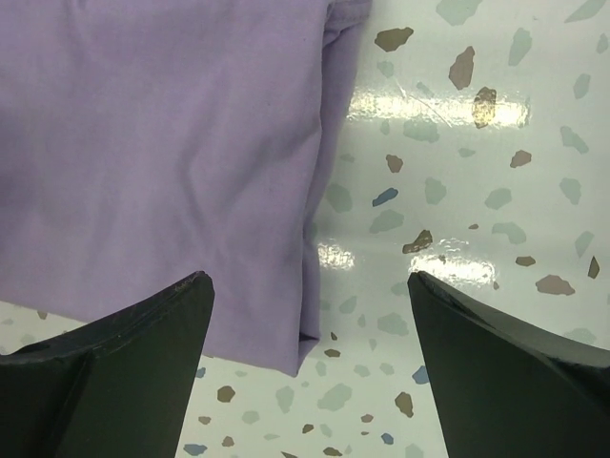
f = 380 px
### Tell me how far into the scene the spot at (x=123, y=443) sits, measured from the camera.
Looks like 8.3 cm.

### How far away does the spot at (x=312, y=249) sit from the point where this was shot?
The spot at (x=312, y=249) sits about 23.3 cm away.

### Range to the spot at (x=401, y=117)?
Looks like 20.6 cm.

### Tell me how far it is between the spot at (x=123, y=443) and the spot at (x=401, y=117).
They're about 19.0 cm apart.

### the spot at (x=397, y=54) further than 10 cm from cam
Reply YES or NO.
YES

### Can you estimate how far the spot at (x=265, y=339) is from the spot at (x=495, y=130)?
Roughly 17.2 cm in a straight line.

### is the camera less than 40 cm away from the spot at (x=383, y=189)
Reply YES or NO.
YES

### How far back from the lens is the spot at (x=495, y=130)?
20.0 cm.

